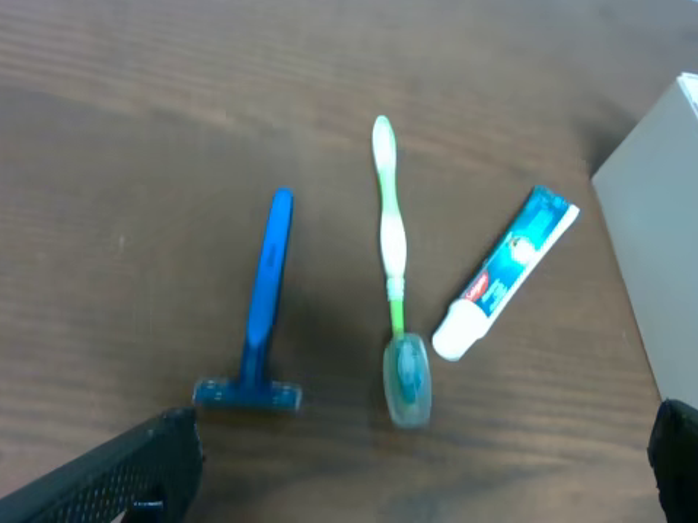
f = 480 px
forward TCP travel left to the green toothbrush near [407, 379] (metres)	0.089
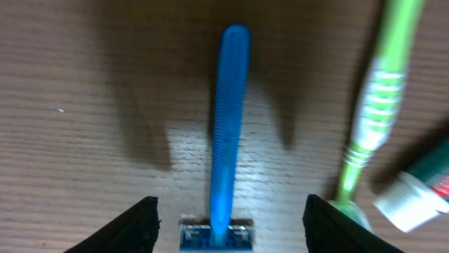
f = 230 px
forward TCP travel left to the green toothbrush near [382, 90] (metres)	0.020
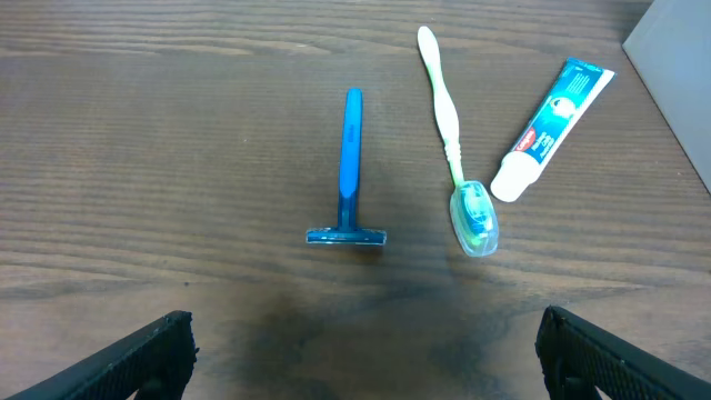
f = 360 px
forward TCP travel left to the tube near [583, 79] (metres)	0.181
